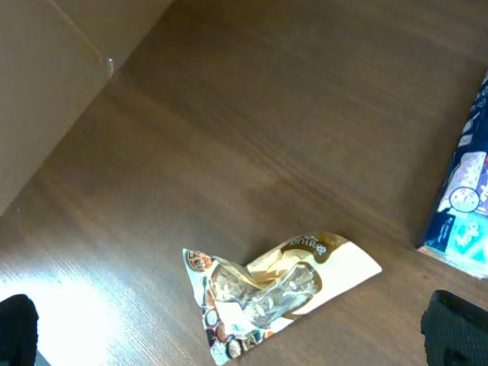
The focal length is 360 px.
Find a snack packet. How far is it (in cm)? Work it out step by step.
Pixel: (253, 297)
Opposite edges: (201, 307), (370, 257)
Span in the image = √((370 − 201)² + (307 − 257)²) = 176 px
Actual span ≈ 19.9 cm
Depth = focal length × actual span ÷ span in the image = 360 × 19.9 ÷ 176 = 40.7 cm
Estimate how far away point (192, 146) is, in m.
0.519
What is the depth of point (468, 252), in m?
0.348
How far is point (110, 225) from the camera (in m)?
0.512
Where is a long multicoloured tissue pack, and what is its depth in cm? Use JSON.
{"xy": [469, 233], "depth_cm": 35.1}
